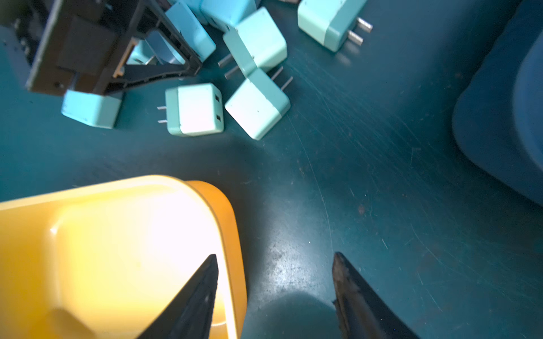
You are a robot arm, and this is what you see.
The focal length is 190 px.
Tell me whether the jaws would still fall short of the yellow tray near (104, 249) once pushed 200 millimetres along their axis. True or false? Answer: False
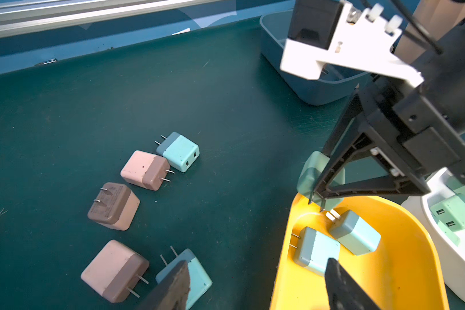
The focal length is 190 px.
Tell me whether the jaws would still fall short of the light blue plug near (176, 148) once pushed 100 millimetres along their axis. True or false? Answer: True
